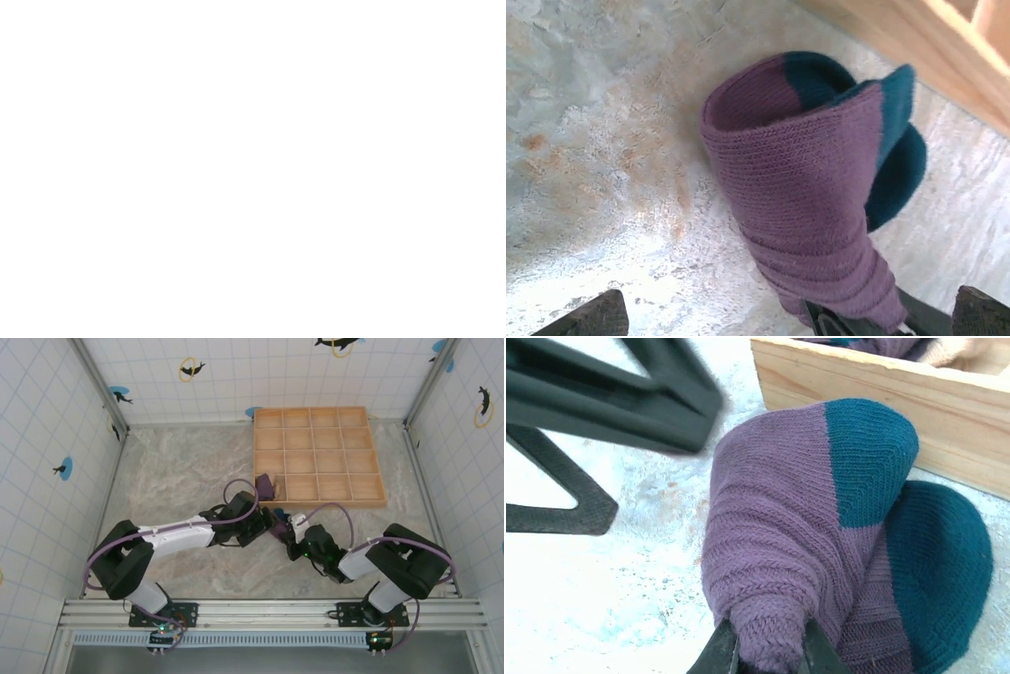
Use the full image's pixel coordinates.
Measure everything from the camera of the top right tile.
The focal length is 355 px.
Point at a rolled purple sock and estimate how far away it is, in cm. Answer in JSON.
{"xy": [800, 180], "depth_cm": 10.8}
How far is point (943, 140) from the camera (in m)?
0.241
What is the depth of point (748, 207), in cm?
12.0
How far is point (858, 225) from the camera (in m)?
0.119
